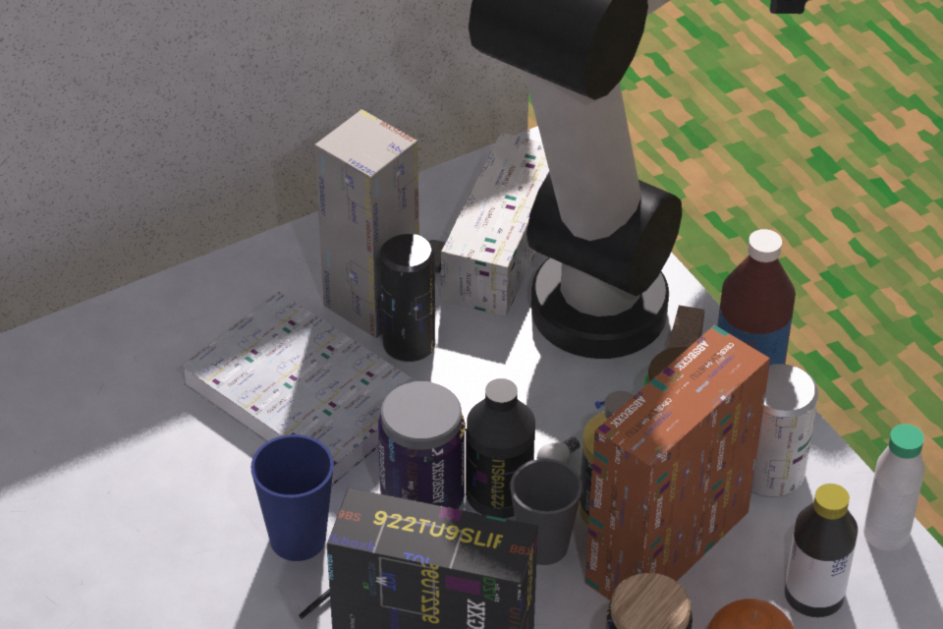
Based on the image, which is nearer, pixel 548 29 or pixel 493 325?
pixel 548 29

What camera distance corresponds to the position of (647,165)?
11.758ft

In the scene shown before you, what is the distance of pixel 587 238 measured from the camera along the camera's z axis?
219.7 centimetres

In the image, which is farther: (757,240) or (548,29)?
(757,240)

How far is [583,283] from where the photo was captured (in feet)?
7.406

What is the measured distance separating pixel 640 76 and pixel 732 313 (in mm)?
1651

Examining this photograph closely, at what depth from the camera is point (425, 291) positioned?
2.219m

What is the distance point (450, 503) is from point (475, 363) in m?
0.204

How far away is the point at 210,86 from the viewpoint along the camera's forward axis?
7.669ft

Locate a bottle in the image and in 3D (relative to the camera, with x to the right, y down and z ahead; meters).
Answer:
(821, 553), at (0.307, 0.210, 2.003)

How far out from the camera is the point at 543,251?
88.49 inches

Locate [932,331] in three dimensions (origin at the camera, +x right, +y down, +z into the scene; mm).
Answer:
(674, 25, 3335)

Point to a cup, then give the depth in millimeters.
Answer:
(547, 504), 2118 millimeters

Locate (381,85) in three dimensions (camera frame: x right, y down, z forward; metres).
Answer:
(-0.097, -0.247, 2.466)

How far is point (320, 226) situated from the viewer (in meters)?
2.257

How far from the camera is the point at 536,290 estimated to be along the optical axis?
230.9 cm

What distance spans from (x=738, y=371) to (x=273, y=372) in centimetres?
49.4

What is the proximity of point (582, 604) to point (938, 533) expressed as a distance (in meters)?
1.127

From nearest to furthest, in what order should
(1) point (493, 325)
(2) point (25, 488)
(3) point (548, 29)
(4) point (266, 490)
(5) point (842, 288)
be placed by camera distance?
(3) point (548, 29), (4) point (266, 490), (2) point (25, 488), (1) point (493, 325), (5) point (842, 288)
